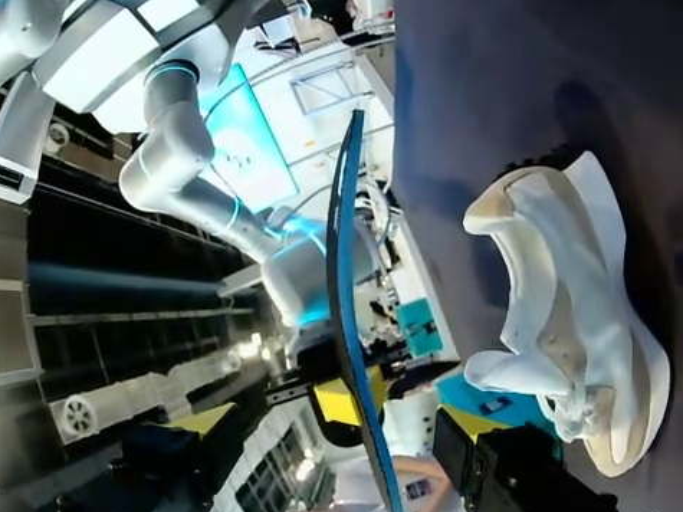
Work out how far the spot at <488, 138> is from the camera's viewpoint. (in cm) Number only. 32.8
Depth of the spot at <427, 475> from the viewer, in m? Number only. 0.912
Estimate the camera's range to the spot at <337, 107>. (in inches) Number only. 127.2
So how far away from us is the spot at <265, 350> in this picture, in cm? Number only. 786.3
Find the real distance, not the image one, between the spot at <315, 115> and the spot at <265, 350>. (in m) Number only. 6.463
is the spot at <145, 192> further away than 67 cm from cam no
